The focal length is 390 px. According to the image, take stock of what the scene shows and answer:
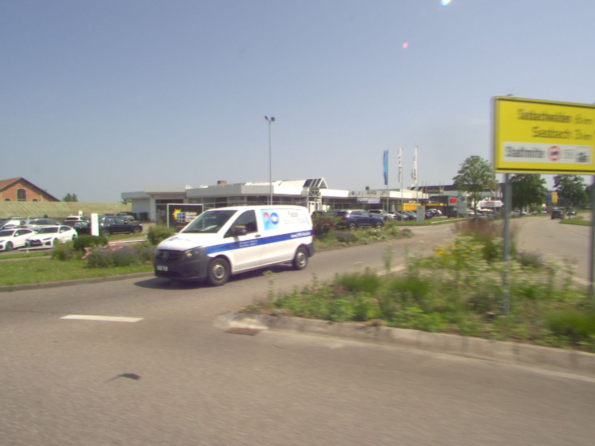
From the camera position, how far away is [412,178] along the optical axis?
1628 inches

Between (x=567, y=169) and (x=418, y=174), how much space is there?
124ft

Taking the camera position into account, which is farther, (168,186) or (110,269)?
(168,186)

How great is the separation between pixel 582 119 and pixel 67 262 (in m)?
14.5

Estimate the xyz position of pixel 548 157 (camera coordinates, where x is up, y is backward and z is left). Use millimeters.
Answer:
(891, -5711, -3536)

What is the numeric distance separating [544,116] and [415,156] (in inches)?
1460

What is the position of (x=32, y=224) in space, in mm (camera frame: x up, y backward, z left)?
(-131, -31635, 22394)

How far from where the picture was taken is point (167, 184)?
178ft

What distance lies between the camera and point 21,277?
9856 millimetres

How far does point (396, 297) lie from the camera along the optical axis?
6910 mm

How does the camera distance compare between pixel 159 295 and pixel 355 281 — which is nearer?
pixel 355 281

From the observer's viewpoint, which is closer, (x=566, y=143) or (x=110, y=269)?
(x=566, y=143)

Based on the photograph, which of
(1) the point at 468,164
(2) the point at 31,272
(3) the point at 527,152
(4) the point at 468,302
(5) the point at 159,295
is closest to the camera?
(3) the point at 527,152

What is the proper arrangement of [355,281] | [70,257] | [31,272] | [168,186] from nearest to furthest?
[355,281] < [31,272] < [70,257] < [168,186]

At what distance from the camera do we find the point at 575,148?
5.88m

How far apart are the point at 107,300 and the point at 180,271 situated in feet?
5.46

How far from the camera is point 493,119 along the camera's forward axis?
17.6 feet

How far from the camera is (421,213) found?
49.4 meters

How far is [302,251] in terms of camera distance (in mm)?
11599

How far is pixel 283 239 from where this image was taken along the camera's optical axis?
10813 mm

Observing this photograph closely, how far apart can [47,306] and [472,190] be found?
7532 cm

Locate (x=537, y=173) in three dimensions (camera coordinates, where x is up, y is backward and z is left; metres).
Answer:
(0.67, -5.66, -3.37)

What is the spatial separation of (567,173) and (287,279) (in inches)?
240
